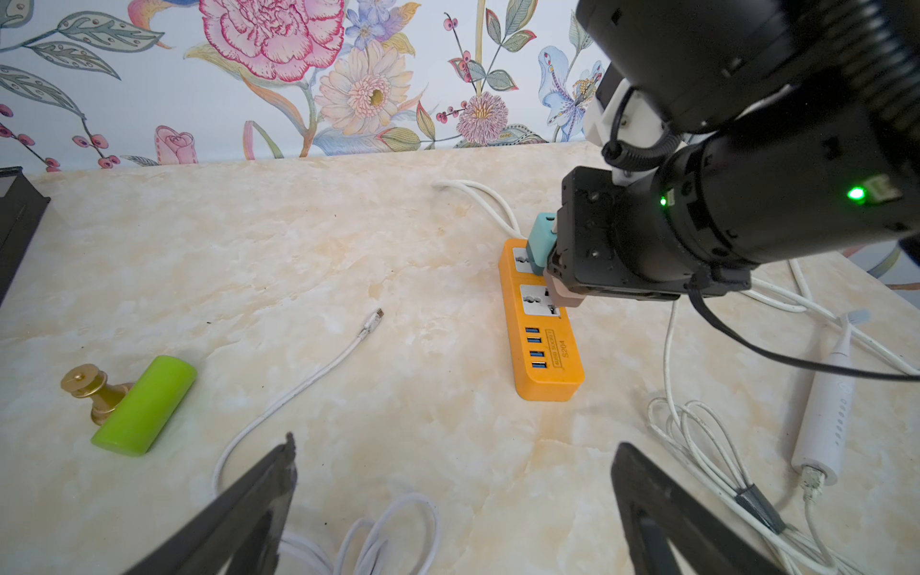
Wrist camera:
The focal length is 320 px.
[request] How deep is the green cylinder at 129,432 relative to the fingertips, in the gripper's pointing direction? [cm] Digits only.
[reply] 8.0
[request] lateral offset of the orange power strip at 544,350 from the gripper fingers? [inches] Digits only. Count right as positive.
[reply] +2.9
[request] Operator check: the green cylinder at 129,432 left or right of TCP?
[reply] left
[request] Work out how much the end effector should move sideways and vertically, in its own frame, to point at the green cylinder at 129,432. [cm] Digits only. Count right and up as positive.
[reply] [-20.8, -8.6]
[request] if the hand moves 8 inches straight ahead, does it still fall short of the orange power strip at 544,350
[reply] nope
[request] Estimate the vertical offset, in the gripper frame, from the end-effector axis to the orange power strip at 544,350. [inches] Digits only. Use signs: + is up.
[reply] -3.1
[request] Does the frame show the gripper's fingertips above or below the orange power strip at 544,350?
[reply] below
